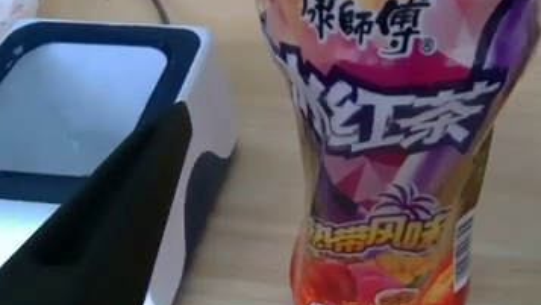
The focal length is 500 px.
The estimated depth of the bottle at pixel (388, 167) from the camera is 10 centimetres.
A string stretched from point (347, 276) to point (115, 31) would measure 15 centimetres.
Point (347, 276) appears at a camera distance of 14 centimetres.
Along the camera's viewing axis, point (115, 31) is 23 centimetres out.
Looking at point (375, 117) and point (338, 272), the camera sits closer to point (375, 117).
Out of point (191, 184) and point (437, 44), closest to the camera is point (437, 44).
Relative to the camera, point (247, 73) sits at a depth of 31 centimetres.
